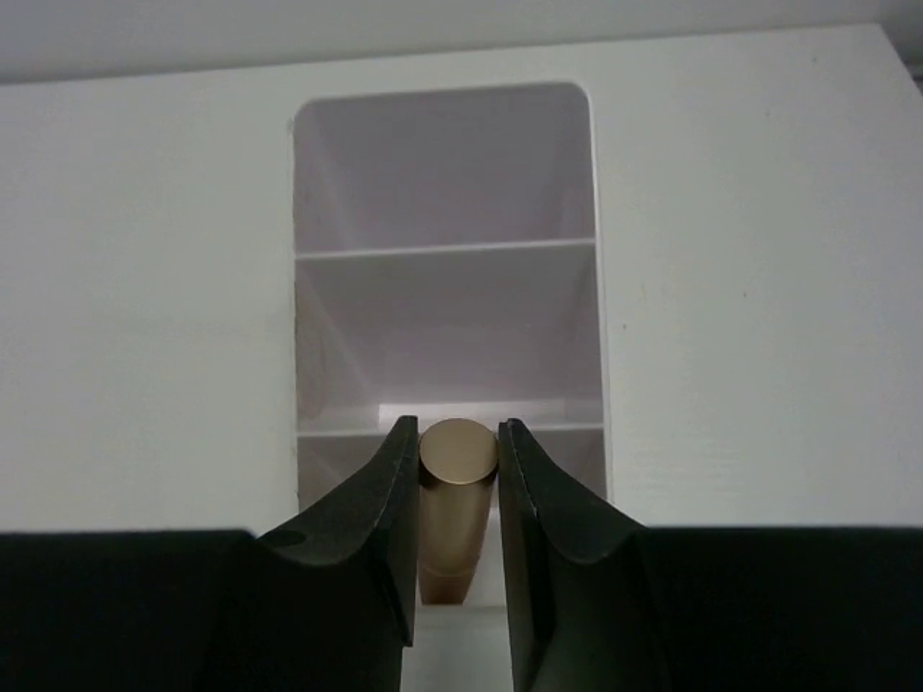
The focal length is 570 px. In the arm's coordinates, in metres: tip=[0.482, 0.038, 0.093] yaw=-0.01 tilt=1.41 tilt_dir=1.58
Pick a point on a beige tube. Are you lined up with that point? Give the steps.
Beige tube: pixel (459, 453)
Where the gripper would land, going straight down: (461, 435)
Offset right in the image ≈ 0.001 m
Offset up in the image ≈ -0.011 m
Image right, in the arm's axes = (cos(yaw), sin(yaw)) = (cos(-0.01), sin(-0.01)) = (1.000, -0.010)
Image up, in the arm's axes = (-sin(yaw), cos(yaw)) = (0.010, 1.000)
Move = offset right × image right + offset up × image up = 0.001 × (1.000, -0.010) + (-0.011) × (0.010, 1.000) = (0.001, -0.011) m
Target = tip + move = (0.482, 0.038) + (0.001, -0.011) = (0.483, 0.027) m
Distance to move = √(0.001² + (-0.011)²) = 0.011 m
Lined up (within 0.02 m)? 0.011 < 0.02, so yes
